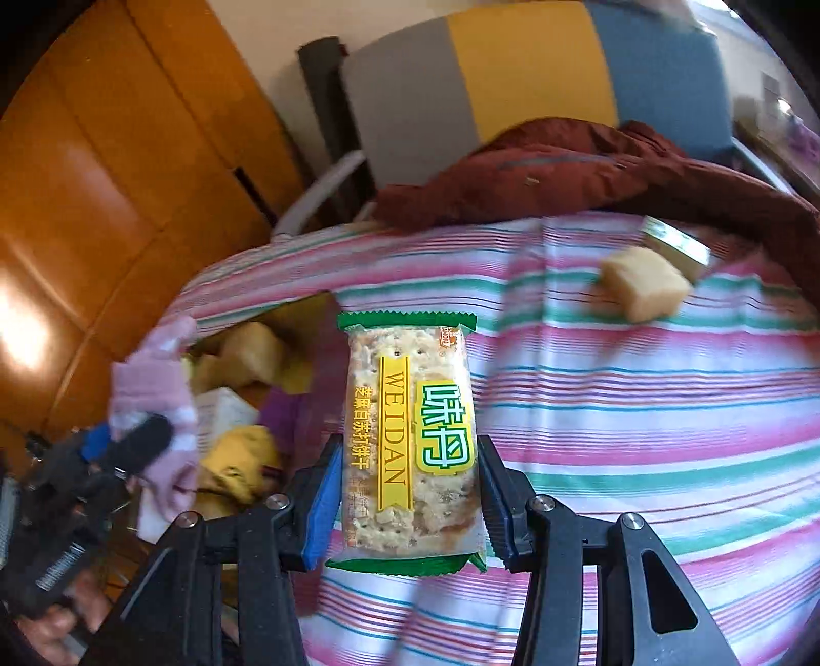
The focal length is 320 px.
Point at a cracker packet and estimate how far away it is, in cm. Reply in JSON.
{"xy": [411, 496], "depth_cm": 9.9}
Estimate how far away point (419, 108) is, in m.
0.666
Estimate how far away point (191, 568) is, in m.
0.048
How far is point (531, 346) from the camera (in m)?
0.228
